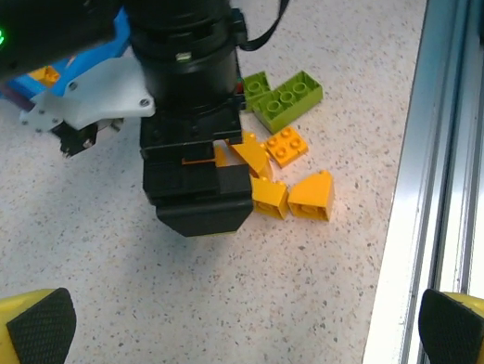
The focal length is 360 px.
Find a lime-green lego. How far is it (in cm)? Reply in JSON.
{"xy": [283, 105], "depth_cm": 35.9}
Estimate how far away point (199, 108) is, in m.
0.214
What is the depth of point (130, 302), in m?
0.323
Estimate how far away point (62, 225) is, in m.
0.388
